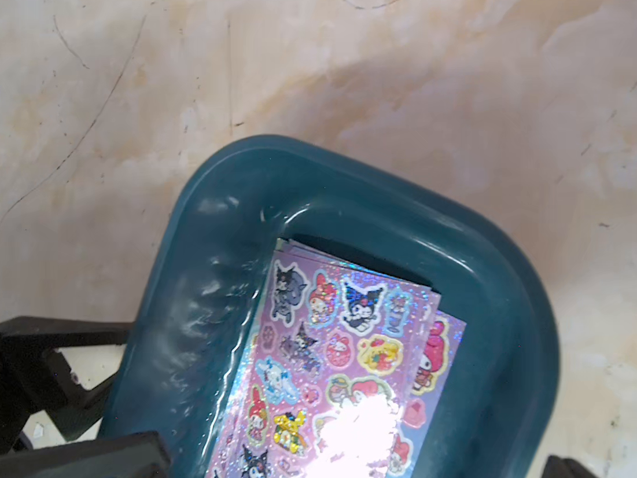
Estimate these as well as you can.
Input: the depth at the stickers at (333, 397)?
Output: ~197 mm
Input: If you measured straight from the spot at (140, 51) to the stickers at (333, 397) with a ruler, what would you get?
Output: ~255 mm
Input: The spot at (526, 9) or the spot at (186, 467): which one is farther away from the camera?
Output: The spot at (186, 467)
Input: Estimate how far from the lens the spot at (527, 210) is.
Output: ~171 mm
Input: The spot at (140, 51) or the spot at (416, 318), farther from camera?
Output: The spot at (140, 51)
